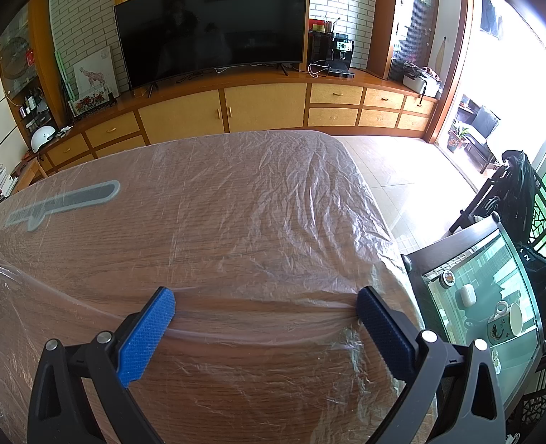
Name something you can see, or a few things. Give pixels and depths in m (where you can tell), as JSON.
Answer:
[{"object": "glass-topped side table", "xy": [493, 289]}, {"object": "sheet", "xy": [264, 338], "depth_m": 0.096}, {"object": "wood-grain counter", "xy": [221, 393], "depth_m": 0.078}]

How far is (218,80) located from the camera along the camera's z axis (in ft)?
3.882

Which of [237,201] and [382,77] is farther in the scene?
[382,77]

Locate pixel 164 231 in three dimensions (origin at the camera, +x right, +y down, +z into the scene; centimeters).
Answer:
(-7.1, 0.6, 13.2)

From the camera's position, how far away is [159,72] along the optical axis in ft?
3.555

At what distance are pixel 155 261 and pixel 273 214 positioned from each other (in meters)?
0.080

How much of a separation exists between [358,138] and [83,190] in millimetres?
1835

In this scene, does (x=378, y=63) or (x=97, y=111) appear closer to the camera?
(x=97, y=111)

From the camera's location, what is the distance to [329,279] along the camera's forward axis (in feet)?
0.379

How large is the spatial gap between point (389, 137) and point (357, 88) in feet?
1.991

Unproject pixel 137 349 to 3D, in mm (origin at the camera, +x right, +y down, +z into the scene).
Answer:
(-52, 48, 62)

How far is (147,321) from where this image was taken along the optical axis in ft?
0.243

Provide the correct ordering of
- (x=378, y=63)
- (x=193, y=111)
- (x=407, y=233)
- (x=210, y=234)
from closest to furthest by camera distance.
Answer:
(x=210, y=234) → (x=407, y=233) → (x=193, y=111) → (x=378, y=63)

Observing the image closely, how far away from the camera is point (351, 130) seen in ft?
5.300

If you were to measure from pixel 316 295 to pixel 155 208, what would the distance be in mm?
123

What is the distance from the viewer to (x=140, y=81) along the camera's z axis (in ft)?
3.521

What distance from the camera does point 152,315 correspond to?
7.9 cm

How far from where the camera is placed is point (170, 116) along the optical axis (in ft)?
3.924
